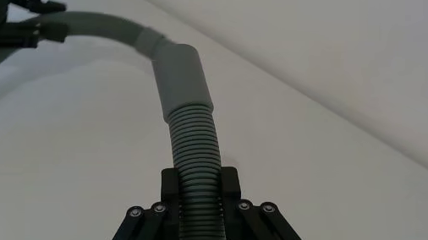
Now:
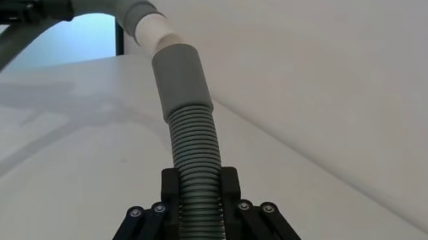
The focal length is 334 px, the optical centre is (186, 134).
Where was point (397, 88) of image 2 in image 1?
out of view
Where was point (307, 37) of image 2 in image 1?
out of view
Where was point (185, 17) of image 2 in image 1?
out of view
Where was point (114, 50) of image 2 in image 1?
out of view
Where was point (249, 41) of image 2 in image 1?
out of view
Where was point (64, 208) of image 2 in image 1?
out of view
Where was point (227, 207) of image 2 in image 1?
on the gripper
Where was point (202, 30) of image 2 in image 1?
out of view
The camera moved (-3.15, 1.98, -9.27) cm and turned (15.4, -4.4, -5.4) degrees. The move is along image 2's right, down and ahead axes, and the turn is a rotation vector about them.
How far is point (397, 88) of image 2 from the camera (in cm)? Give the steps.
Same point in image 1: out of view, so can't triangulate
Depth by eye: about 32.9 cm
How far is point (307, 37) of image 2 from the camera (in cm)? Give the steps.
Same point in image 1: out of view, so can't triangulate
Depth by eye: about 40.0 cm
